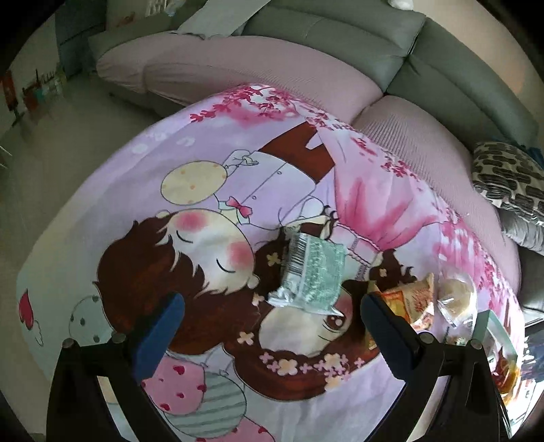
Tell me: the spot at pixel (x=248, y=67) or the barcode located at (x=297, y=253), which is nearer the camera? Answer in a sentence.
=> Weighing the spot at pixel (x=248, y=67) against the barcode located at (x=297, y=253) for camera distance, the nearer is the barcode located at (x=297, y=253).
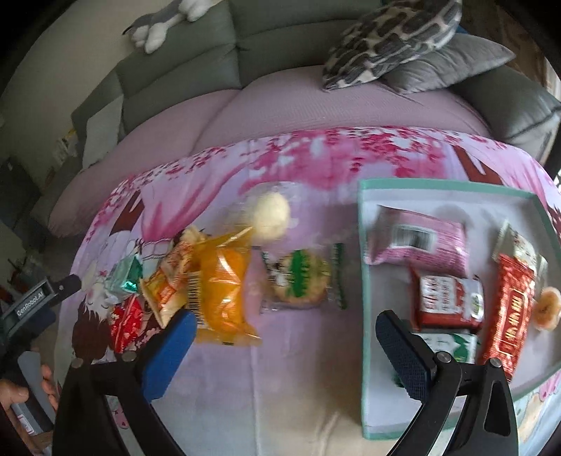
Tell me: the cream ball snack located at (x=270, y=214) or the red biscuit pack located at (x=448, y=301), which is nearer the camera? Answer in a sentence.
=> Weighing the cream ball snack located at (x=270, y=214) against the red biscuit pack located at (x=448, y=301) for camera distance, the nearer is the red biscuit pack.
